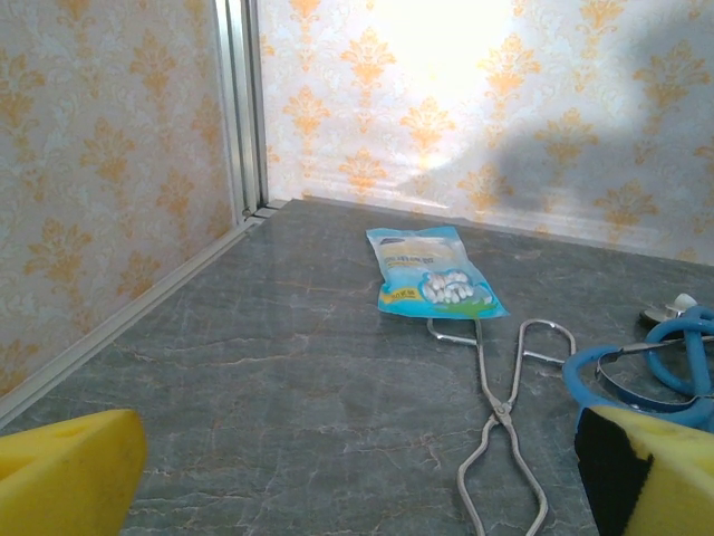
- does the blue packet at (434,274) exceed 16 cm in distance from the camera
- yep
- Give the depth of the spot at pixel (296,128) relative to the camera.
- 52.9 cm
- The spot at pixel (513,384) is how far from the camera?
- 27.3 cm
